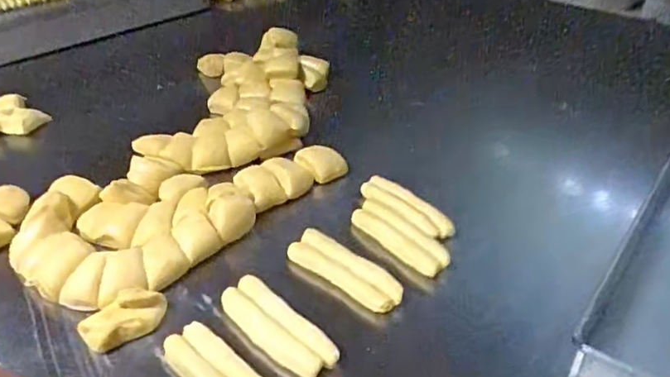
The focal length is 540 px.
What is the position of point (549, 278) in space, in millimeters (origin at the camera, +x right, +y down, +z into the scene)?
(171, 72, 433)

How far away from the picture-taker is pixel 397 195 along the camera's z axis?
534 millimetres

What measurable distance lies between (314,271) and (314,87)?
0.373 meters

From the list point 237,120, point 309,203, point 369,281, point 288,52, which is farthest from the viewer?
point 288,52

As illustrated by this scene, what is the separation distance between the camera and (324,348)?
0.396m

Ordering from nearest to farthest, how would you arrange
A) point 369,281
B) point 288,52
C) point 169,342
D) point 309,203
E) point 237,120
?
point 169,342, point 369,281, point 309,203, point 237,120, point 288,52

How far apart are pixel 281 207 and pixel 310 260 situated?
8.7cm

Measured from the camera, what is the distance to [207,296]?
0.450m

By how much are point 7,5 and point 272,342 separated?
1036 mm

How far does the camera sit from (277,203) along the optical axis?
1.785 feet

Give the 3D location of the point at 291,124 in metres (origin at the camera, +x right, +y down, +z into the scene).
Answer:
(-0.053, -0.078, 0.652)

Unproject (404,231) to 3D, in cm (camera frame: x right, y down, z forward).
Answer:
(6.4, 4.0, 49.7)

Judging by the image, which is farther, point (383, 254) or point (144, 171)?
point (144, 171)

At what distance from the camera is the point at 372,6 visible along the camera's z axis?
0.645 metres

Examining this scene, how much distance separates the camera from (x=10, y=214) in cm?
52.9

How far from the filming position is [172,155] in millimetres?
589

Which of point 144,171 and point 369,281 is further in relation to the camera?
point 144,171

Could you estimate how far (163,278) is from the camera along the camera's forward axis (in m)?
0.460

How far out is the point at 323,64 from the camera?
30.00 inches

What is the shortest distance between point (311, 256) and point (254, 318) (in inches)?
3.13

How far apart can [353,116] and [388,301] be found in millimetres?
460

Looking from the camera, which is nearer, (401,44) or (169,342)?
(169,342)

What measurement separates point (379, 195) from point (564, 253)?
17.8cm
